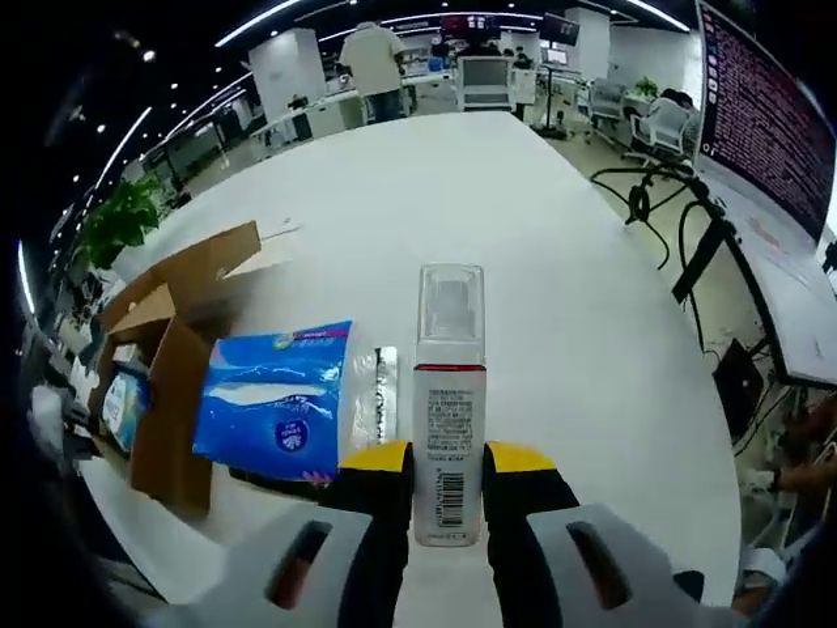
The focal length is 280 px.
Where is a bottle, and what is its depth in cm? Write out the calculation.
Position in the image: (449, 373)
Edge pixels: (413, 405), (484, 405)
Span in the image = 484 − 413 = 71 px
Physical span ≈ 2.6 cm
Depth = focal length × physical span / span in the image = 280 × 2.6 / 71 = 10.3 cm
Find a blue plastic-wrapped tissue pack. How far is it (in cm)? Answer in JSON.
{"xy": [285, 402], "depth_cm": 12.9}
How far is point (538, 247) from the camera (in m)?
0.271
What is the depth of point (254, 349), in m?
0.156
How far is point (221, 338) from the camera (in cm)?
24.9
